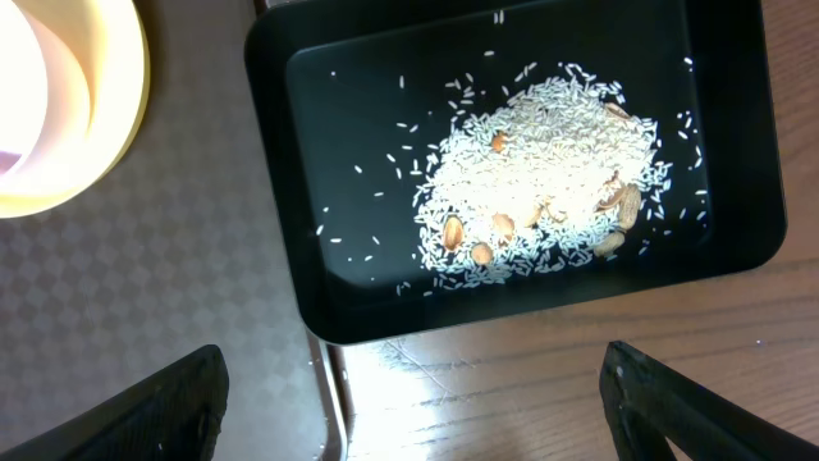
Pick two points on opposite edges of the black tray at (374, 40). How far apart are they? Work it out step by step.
Actual size ≈ 27.3 cm
Opposite edges: (273, 181), (769, 98)
Apparent size = sqrt((769 - 273)^2 + (181 - 98)^2) = 503 px
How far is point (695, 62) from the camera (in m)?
0.252
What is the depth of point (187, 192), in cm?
26.4
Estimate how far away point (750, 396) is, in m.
0.275
